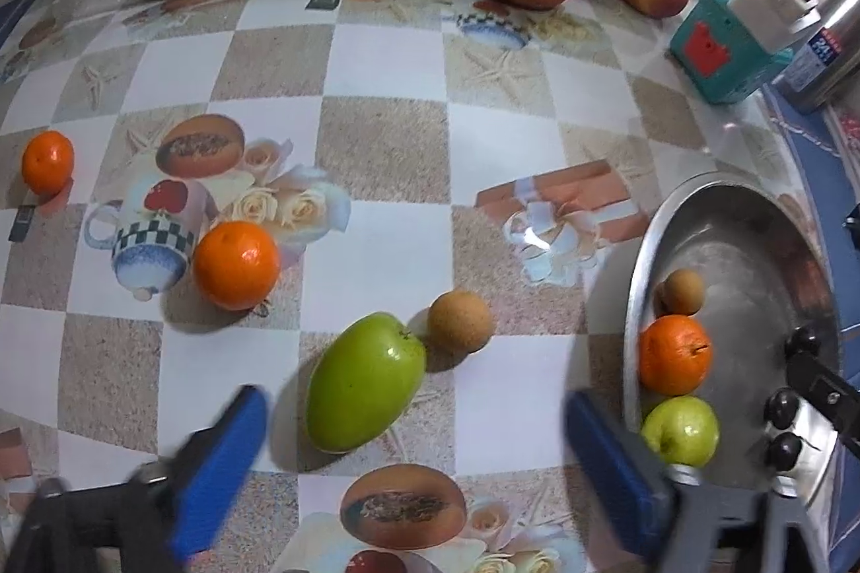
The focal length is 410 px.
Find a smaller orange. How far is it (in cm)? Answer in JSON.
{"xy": [235, 259], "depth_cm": 14.2}
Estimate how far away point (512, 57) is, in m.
0.223
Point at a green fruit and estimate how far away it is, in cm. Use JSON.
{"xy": [371, 371], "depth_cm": 13.4}
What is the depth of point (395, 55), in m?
0.211
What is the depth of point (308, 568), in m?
0.136
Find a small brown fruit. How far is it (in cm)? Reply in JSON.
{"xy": [459, 318], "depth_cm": 15.4}
